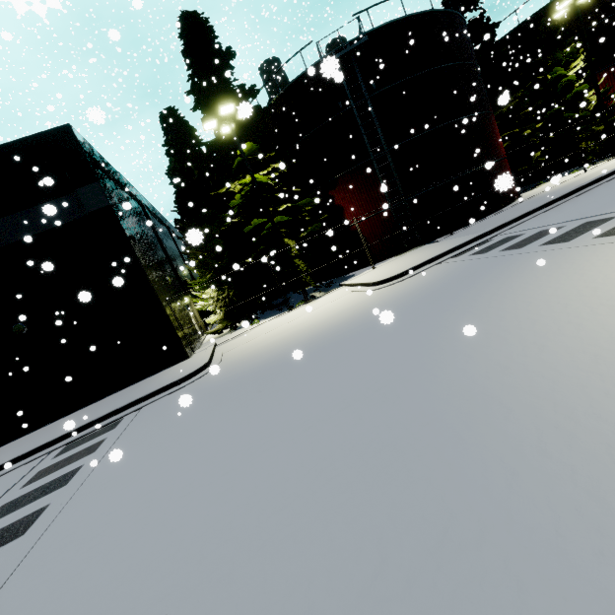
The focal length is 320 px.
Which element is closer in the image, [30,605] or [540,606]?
[540,606]

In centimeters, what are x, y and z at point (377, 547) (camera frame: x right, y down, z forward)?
(57, 193, 252)

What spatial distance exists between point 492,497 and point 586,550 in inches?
24.4

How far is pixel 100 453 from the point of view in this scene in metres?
7.78

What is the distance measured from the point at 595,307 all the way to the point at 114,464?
9123 millimetres

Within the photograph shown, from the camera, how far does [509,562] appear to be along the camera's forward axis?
205 cm

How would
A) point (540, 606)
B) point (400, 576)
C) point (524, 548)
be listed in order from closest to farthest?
1. point (540, 606)
2. point (524, 548)
3. point (400, 576)

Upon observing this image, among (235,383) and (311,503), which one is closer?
(311,503)

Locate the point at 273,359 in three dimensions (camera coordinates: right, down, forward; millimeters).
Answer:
(-1009, 1540, 9337)

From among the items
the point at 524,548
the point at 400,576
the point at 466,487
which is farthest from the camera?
the point at 466,487

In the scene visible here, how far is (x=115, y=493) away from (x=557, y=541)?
6134 mm

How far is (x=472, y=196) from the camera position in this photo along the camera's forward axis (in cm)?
1954

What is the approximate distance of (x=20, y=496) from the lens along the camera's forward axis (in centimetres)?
728

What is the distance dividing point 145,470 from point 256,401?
2.31 m

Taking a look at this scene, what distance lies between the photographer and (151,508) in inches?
175

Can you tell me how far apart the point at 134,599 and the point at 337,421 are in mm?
2859

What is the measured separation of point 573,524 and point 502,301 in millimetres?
4929

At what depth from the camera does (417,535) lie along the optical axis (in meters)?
2.47

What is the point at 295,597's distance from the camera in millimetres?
2404

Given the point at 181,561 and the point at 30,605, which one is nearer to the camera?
the point at 181,561

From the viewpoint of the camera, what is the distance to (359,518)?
2838 millimetres

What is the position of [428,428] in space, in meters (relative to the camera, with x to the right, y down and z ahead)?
(1.39, 1.39, 3.61)

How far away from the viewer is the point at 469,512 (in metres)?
2.46
